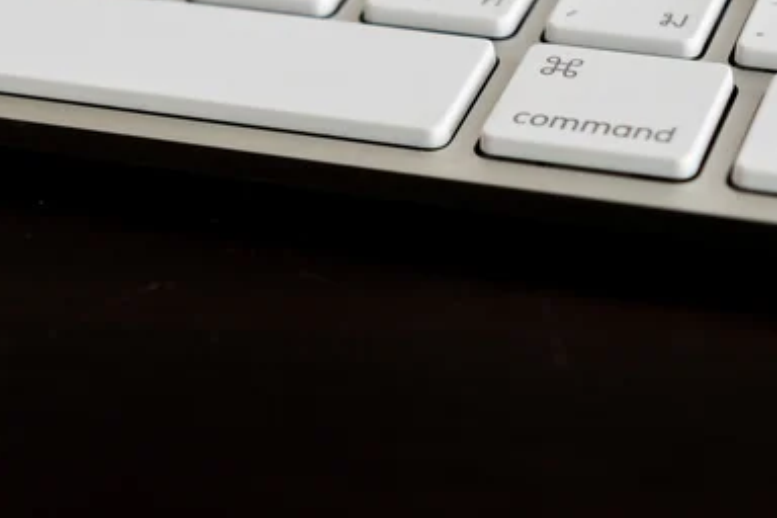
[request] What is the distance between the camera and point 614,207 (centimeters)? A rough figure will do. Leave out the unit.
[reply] 19
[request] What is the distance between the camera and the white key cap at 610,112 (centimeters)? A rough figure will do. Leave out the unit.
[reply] 19
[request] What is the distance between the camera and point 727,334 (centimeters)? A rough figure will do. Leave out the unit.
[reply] 18
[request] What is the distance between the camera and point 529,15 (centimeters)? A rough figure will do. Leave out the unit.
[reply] 21
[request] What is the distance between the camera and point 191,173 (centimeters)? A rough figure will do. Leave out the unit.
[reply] 20
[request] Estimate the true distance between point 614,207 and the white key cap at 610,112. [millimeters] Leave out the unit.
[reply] 10
